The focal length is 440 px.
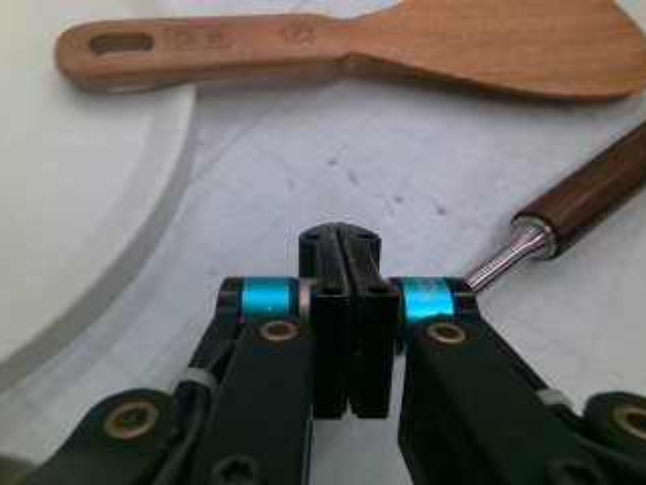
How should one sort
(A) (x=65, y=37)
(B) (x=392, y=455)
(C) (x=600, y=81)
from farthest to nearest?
(C) (x=600, y=81)
(A) (x=65, y=37)
(B) (x=392, y=455)

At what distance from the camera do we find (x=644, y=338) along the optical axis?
13.3 cm

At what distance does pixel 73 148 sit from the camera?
0.125 m

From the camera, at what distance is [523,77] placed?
6.41 inches

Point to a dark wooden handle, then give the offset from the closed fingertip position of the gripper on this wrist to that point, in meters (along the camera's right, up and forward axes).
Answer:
[632,164], offset (0.095, 0.031, 0.032)

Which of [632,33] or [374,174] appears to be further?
[632,33]

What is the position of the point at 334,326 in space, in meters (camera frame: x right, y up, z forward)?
(0.002, -0.014, 0.072)

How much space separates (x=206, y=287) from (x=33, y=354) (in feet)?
0.150

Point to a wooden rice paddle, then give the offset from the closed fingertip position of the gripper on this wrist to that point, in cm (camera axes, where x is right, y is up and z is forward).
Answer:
(473, 45), offset (5.4, 8.0, 5.4)

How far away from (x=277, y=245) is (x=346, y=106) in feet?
0.203

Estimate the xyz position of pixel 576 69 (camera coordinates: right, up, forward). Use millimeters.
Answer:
(95, 65, 170)

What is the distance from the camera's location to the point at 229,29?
0.469 ft

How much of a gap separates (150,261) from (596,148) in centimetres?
16.0

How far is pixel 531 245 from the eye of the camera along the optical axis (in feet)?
0.439

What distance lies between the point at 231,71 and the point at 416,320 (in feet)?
0.343

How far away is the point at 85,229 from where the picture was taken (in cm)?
11.4

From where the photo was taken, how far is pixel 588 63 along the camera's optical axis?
0.173m

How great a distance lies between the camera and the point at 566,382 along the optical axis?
0.124 meters

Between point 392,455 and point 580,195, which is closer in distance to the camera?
point 392,455
